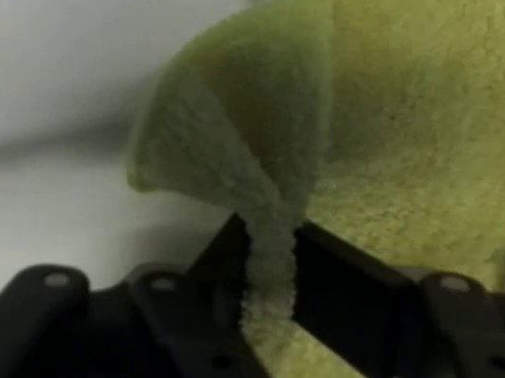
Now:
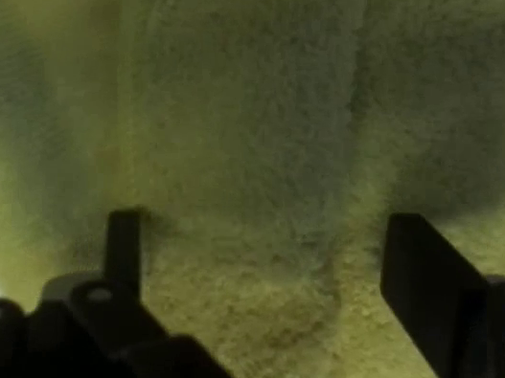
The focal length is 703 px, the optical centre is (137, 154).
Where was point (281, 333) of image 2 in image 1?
out of view
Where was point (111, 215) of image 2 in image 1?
moved
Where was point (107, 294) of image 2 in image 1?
on the gripper
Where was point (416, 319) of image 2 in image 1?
on the gripper
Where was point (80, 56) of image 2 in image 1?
out of view
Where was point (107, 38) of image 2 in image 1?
out of view
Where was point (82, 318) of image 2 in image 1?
on the gripper
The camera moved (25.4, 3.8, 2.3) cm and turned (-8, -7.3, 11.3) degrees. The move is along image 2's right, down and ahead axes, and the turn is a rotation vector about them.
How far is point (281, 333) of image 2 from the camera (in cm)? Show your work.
In image 1: out of view, so can't triangulate
Estimated depth ≈ 17.0 cm
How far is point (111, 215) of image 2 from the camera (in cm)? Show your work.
In image 1: it moved, so can't triangulate
Estimated depth ≈ 15.9 cm
